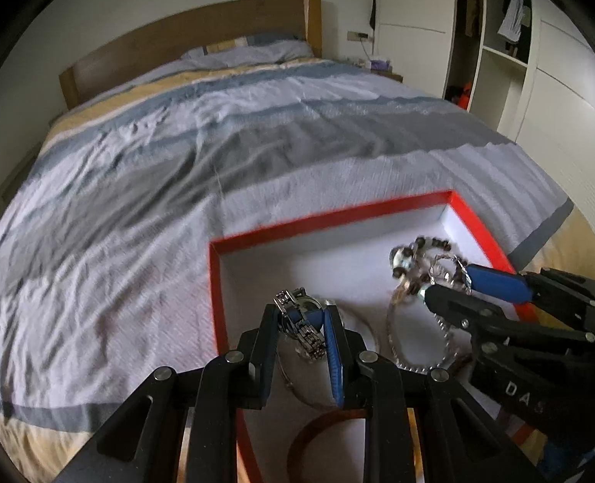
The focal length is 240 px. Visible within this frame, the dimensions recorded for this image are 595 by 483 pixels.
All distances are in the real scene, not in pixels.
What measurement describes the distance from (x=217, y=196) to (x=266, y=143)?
11.9cm

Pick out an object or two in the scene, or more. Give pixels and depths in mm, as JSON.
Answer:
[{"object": "silver metal watch", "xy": [300, 320], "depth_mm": 113}, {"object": "striped bedspread", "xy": [180, 161], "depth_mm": 298}]

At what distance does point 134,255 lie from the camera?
189 millimetres

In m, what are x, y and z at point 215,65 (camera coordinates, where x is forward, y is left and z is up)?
(0.943, 0.434, 0.938)

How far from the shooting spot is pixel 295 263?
0.177m

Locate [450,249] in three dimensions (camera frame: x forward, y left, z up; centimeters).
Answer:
(17.7, -13.4, -0.6)

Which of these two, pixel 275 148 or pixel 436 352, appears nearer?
pixel 436 352

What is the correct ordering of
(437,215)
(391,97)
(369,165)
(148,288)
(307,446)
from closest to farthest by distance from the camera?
1. (307,446)
2. (148,288)
3. (437,215)
4. (369,165)
5. (391,97)

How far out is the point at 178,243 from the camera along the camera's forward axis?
7.75 inches

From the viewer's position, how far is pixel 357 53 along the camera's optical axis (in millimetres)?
1364

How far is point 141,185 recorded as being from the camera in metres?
0.266

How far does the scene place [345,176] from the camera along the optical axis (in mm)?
240

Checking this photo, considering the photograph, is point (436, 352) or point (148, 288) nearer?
point (436, 352)

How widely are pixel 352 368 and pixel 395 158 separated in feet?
0.863

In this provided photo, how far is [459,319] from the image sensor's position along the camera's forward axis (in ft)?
0.326

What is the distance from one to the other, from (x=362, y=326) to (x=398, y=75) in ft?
5.929

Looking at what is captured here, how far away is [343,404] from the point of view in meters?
0.062

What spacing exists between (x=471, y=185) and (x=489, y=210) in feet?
0.150
